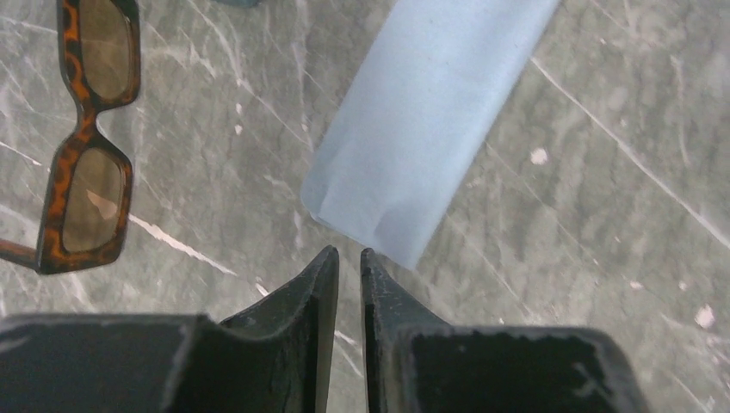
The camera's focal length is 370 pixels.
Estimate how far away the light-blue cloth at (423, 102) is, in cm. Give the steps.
Physical size ≈ 6.7 cm
Edge pixels: (359, 68), (484, 135)
Size in pixels = √((484 − 359)² + (135 − 68)²) = 142 px
Distance = focal length × physical size ÷ size in pixels = 370 × 6.7 ÷ 142 = 17.5 cm
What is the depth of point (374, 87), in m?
0.176
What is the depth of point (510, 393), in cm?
3.0
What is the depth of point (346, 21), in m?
0.179
